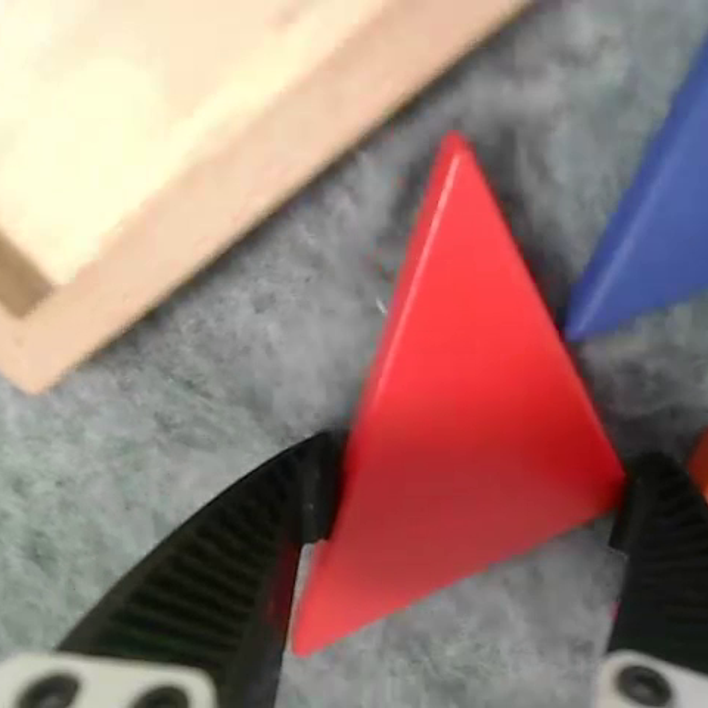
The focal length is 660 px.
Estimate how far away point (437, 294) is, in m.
0.091
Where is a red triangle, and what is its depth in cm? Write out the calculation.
Pixel: (481, 456)
Edge pixels: (364, 390), (620, 467)
Size in the image = √((620 - 364)² + (467 - 390)²) = 267 px
True size ≈ 4.3 cm
Depth = focal length · true size / size in the image = 660 · 4.3 / 267 = 10.6 cm
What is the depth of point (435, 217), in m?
0.086
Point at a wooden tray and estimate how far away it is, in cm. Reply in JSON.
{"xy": [102, 143], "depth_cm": 9.2}
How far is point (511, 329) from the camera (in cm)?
9.4
